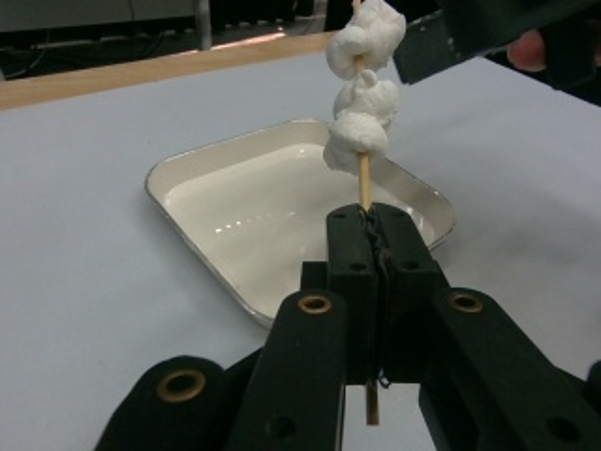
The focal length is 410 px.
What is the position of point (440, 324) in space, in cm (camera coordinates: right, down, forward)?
(2.4, 1.7, 6.7)

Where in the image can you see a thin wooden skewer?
(363, 185)

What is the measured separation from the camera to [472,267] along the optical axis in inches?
9.50

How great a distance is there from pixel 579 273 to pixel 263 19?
2413 millimetres

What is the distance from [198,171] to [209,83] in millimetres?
150

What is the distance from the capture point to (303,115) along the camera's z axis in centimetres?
36.3

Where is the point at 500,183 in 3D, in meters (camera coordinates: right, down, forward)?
(0.158, -0.033, 0.312)

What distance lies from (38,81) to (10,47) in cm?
165.5

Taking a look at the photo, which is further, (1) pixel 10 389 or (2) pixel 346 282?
(1) pixel 10 389

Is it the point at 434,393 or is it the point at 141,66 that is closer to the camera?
the point at 434,393

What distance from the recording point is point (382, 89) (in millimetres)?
142

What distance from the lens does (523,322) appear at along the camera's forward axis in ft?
0.703

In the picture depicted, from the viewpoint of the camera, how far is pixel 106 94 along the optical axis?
0.357 m

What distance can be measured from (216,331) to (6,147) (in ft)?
0.699

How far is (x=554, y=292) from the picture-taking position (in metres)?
0.232

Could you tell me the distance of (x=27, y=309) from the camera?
0.199m

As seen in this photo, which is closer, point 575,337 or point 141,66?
point 575,337

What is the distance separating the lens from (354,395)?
7.02 inches
